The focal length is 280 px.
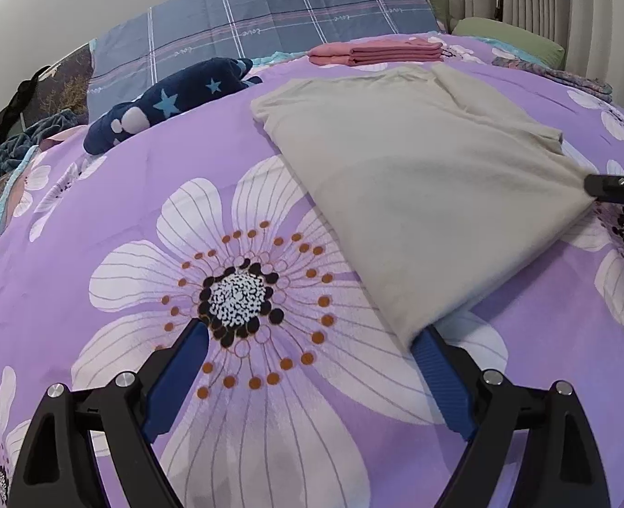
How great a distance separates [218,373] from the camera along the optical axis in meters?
0.117

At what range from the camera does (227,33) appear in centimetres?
73.8

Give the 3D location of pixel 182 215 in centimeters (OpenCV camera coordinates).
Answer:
(-9.6, -2.8, 19.4)

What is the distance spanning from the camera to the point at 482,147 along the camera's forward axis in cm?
16.6

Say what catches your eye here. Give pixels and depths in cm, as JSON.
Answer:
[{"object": "grey shirt", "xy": [410, 185], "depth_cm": 14.6}, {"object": "bed", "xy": [176, 167], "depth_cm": 24.1}, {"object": "plaid pillow", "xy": [268, 20], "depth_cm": 75.8}]

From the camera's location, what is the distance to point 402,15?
813 millimetres

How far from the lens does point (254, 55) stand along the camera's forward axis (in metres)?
0.768

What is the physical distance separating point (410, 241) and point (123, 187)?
278 mm

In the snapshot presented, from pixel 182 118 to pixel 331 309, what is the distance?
13.85 inches

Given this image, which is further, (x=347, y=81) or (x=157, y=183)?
(x=347, y=81)

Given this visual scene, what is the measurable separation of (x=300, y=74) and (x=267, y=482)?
0.450 meters

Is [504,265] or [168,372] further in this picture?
[504,265]

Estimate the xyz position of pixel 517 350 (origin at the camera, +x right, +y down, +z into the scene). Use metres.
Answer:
(0.095, 0.046, 0.100)

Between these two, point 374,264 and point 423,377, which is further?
point 374,264

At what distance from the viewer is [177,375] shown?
0.271 feet

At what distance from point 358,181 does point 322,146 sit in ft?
0.170

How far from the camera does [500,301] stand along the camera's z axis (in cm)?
11.7

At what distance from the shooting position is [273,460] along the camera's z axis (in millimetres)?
90
